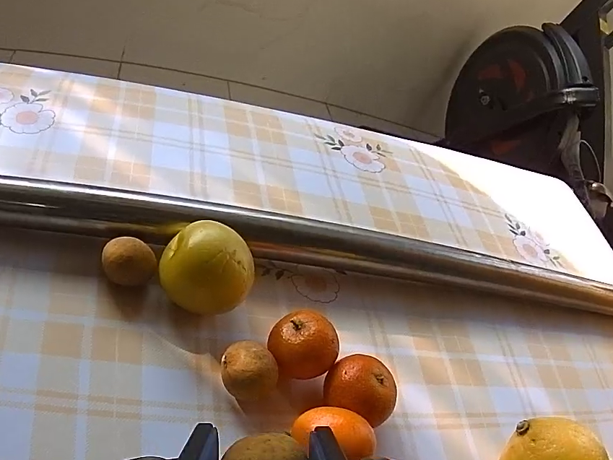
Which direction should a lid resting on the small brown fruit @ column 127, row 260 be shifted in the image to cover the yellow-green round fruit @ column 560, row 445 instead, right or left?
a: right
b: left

a

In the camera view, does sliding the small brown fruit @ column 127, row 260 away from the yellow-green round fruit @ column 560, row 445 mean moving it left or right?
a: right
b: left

b

